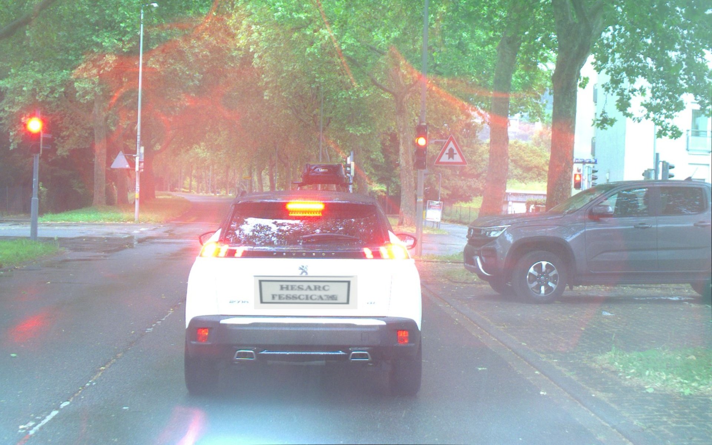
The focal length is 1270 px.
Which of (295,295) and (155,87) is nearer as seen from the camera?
(295,295)

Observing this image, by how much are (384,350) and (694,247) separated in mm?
10545

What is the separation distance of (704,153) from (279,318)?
49967mm

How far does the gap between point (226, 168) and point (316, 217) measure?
726 millimetres

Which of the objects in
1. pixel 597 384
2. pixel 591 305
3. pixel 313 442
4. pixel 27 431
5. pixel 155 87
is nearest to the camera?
pixel 27 431

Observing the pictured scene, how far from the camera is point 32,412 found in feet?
28.5

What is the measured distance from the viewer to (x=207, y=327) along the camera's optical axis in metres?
8.96

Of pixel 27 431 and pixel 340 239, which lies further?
pixel 340 239

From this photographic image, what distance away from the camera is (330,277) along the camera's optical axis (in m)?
8.90

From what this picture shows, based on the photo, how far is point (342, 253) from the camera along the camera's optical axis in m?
8.99

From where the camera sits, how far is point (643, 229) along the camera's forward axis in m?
18.3

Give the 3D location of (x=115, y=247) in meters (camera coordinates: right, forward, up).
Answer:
(-1.67, 8.87, -0.21)

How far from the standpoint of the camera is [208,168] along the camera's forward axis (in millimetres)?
8972

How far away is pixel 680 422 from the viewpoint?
28.3 ft

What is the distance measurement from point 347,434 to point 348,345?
2.00 feet

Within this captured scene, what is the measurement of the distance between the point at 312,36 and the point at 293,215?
40.4 m

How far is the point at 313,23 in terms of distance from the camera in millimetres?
55363

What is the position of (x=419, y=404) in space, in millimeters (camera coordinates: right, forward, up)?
(467, 8933, -1302)

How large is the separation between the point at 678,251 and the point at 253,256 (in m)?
10.7

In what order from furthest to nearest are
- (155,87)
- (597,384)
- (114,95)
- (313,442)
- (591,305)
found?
(114,95) → (155,87) → (591,305) → (597,384) → (313,442)

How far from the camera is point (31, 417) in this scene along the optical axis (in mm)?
8543

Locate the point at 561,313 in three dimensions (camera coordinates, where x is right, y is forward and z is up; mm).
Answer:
(2790, 17077, -1271)
